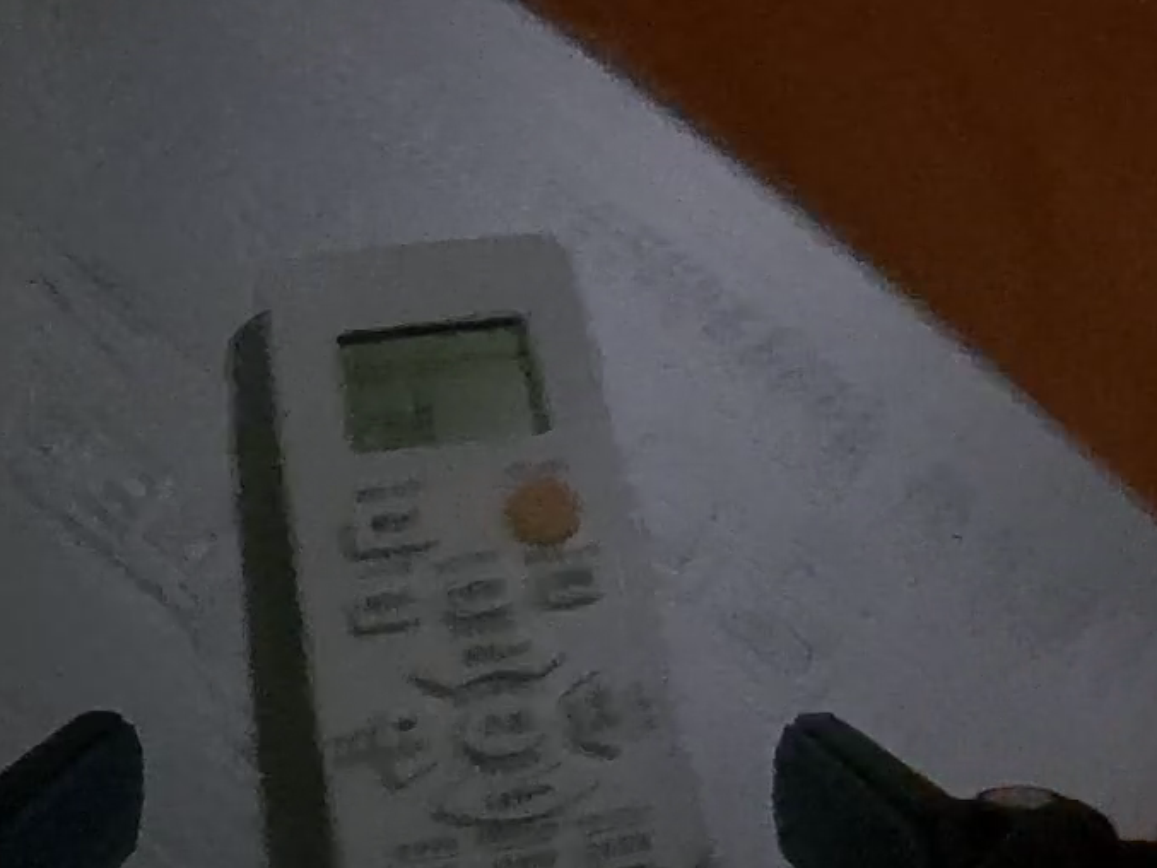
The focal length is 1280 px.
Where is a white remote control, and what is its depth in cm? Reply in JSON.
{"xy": [515, 814], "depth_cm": 15.2}
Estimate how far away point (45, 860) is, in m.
0.102
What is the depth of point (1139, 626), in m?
0.191
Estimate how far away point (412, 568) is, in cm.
16.0
